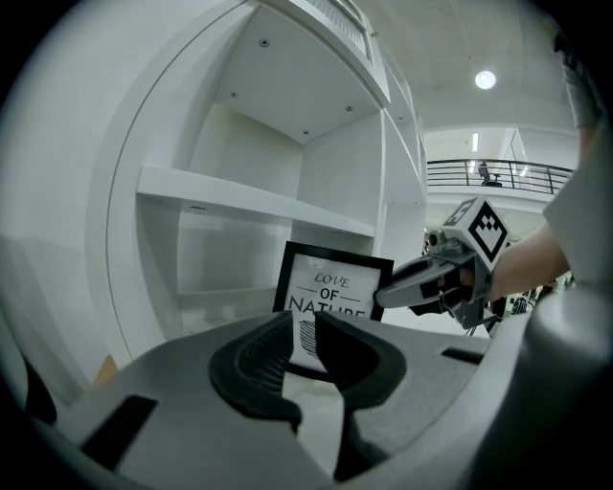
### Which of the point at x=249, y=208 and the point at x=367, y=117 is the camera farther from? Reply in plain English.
The farther one is the point at x=367, y=117.

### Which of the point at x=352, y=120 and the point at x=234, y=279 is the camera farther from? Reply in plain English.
The farther one is the point at x=234, y=279.

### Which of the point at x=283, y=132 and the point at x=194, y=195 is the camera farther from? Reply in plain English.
The farther one is the point at x=283, y=132.

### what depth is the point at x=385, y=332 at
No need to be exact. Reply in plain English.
6 centimetres, roughly.

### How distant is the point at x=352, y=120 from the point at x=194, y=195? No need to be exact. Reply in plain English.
33 centimetres or so.

